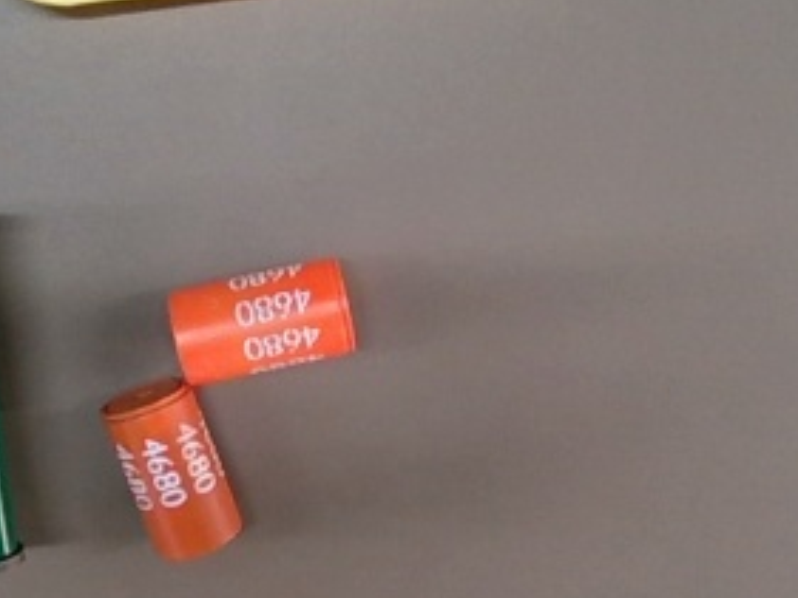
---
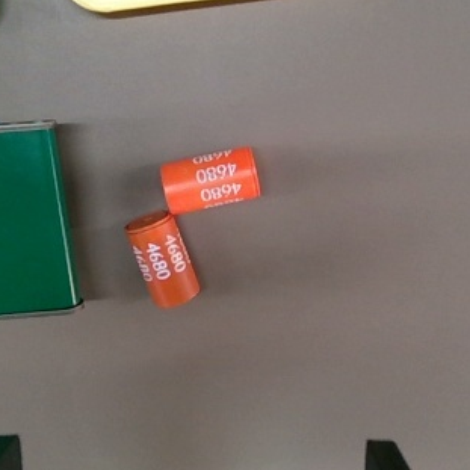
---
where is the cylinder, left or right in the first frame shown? left
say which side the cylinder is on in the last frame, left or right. left
